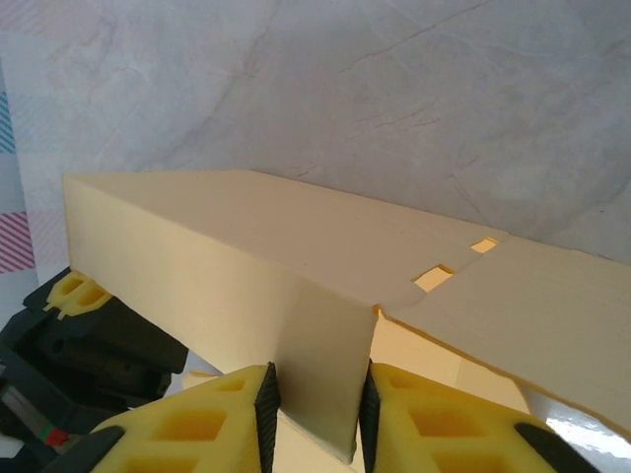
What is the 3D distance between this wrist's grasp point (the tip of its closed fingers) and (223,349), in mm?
30

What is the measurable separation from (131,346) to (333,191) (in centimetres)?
11.4

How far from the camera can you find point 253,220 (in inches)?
4.86

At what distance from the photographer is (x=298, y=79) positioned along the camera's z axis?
0.200 metres

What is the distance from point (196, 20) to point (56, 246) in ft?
1.215

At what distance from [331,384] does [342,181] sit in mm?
124

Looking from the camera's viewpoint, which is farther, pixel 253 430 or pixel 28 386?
pixel 28 386

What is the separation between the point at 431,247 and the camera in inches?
4.64

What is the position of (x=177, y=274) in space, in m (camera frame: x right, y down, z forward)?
(-0.039, 0.011, 0.114)

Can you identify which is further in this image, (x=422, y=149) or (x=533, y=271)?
(x=422, y=149)

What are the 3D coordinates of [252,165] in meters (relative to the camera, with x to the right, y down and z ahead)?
(-0.035, -0.044, 0.232)

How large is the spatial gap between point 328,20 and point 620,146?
132mm

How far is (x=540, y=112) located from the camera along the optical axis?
5.32 inches

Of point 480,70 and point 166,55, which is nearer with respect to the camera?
point 480,70

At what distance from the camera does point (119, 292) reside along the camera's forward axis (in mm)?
141

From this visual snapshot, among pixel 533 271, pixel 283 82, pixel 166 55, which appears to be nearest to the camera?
pixel 533 271

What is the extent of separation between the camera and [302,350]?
0.088 meters

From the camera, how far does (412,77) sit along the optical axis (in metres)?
0.162

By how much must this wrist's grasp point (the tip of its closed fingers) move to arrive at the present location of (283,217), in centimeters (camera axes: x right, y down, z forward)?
(-1.1, -4.2, 3.9)

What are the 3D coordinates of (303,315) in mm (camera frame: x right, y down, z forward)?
(-2, 17, 86)

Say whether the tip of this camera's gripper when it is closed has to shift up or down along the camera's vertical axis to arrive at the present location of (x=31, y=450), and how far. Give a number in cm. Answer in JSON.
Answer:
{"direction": "down", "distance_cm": 4.2}

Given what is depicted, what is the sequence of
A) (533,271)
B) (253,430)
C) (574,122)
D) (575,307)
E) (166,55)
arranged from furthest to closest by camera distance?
(166,55) → (574,122) → (533,271) → (575,307) → (253,430)

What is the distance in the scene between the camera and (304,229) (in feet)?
0.395

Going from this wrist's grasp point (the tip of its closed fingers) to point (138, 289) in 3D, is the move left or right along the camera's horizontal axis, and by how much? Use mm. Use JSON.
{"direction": "left", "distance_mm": 60}

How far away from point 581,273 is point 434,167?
6.9 cm

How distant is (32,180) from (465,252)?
569 millimetres

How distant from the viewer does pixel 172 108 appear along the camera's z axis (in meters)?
0.276
